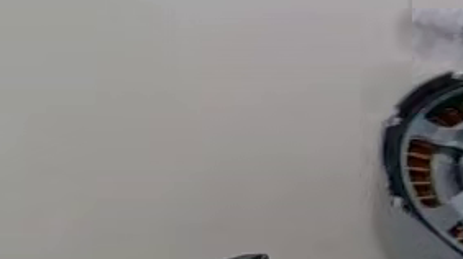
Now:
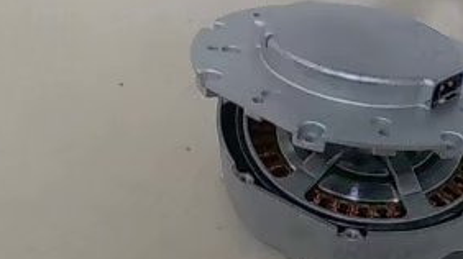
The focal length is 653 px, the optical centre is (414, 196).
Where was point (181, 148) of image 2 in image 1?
[330, 177]
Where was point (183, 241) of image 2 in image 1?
out of view
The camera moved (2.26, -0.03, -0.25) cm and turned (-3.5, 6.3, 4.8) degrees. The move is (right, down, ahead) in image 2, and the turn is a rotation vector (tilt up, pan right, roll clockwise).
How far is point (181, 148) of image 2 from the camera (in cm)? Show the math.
Match in image 1: (330, 177)
Lens distortion: small
With the camera's turn undone = (330, 177) rotated by (3.5, -6.3, -4.8) degrees = (252, 146)
Parallax in x = 252 - 181 = 71 px
Pixels from centre = 252 - 414 = -162 px
Depth = (focal length * move right - pixels from centre * move ahead) / parallax = (653 * 2.26 - (-162) * (-0.25)) / 71 = (1475.78 - 40.5) / 71 = 1435.28 / 71 = 20.2 cm
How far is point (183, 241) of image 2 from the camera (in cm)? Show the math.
Match in image 1: out of view, so can't triangulate
Estimated depth: about 18.0 cm
